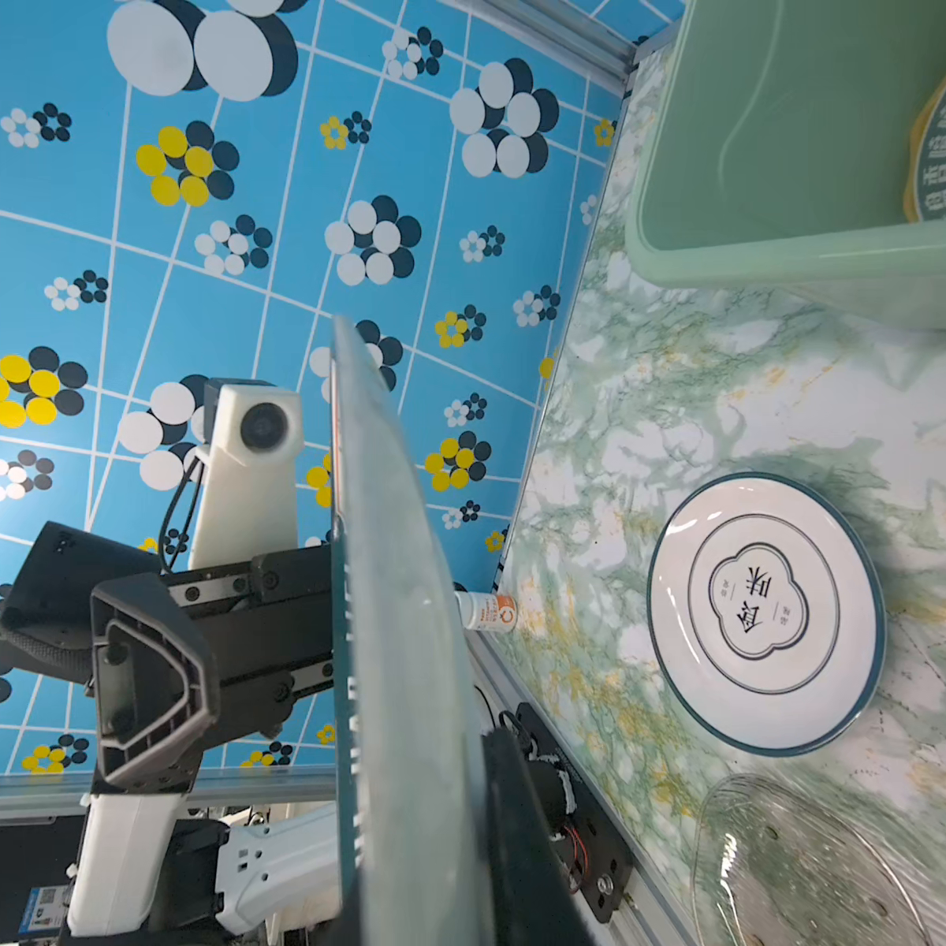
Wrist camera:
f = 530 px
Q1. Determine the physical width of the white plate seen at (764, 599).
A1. Approx. 17.3 cm.

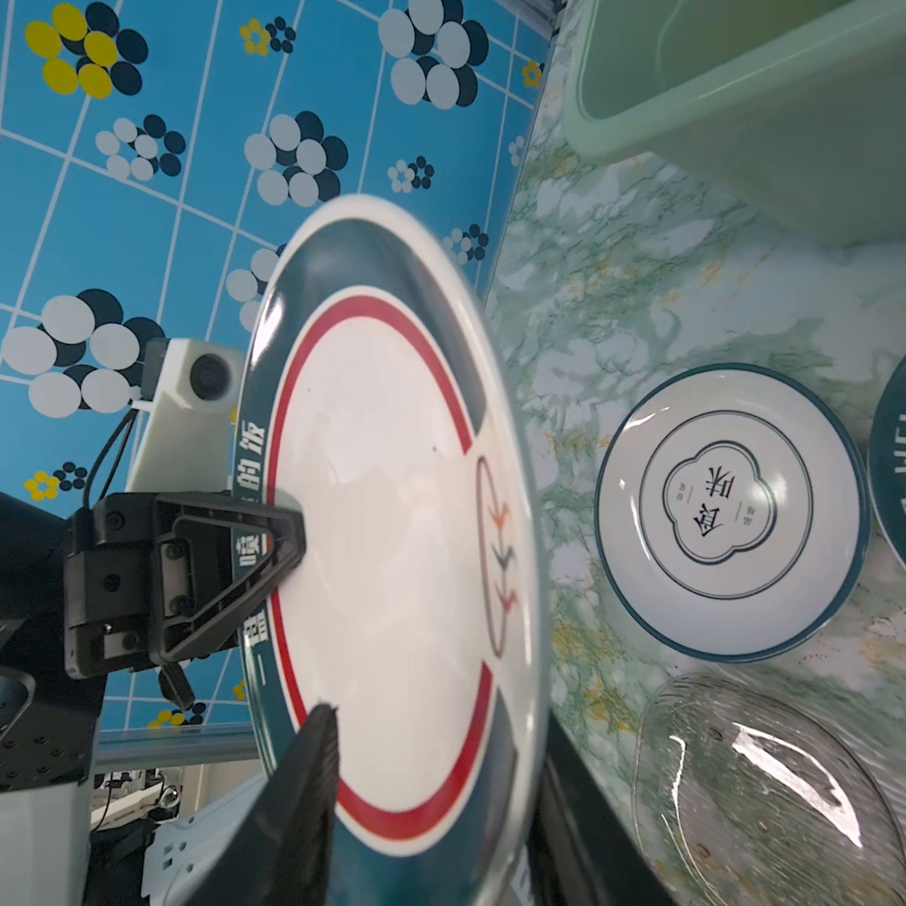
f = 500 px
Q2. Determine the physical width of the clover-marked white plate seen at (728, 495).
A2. Approx. 17.2 cm.

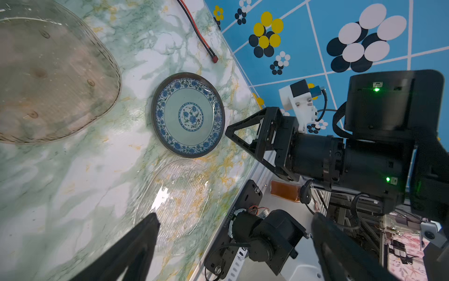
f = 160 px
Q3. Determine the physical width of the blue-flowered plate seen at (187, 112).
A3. Approx. 14.7 cm.

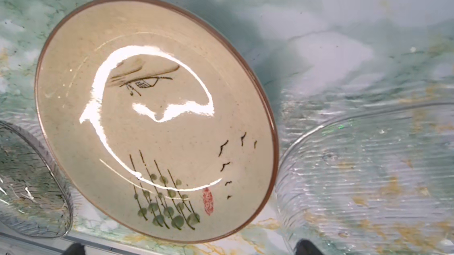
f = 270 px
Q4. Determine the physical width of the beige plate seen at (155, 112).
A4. Approx. 17.0 cm.

